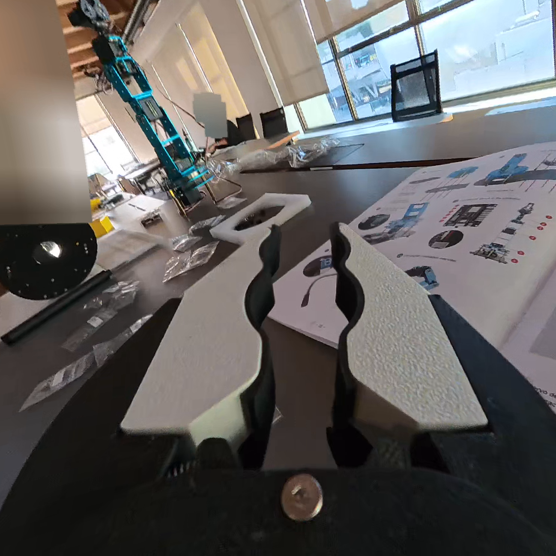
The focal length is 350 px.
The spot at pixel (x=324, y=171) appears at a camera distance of 59 centimetres.
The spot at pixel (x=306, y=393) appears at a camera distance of 21 centimetres.
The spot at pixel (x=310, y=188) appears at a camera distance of 54 centimetres.
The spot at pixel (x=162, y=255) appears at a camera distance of 58 centimetres.
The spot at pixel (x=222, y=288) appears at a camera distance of 10 centimetres.
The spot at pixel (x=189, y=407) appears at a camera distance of 7 centimetres.
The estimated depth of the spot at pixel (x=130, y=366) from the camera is 8 centimetres.
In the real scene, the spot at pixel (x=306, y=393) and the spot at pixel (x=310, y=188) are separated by 40 centimetres, point to point.
